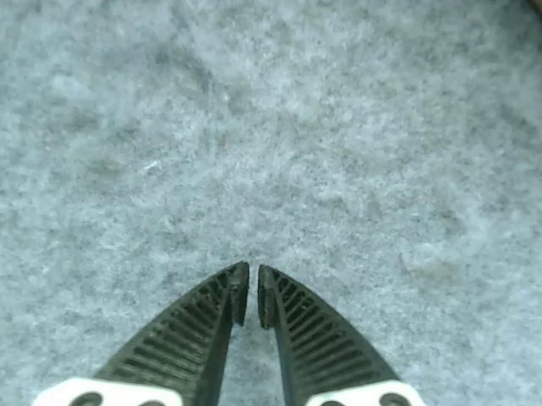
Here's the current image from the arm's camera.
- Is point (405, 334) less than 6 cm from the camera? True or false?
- False.
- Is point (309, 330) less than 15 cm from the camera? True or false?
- True.
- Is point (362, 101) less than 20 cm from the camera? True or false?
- True.
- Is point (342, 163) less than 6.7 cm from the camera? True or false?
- False.
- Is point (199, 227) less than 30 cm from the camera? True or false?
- True.
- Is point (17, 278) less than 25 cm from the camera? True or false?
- True.
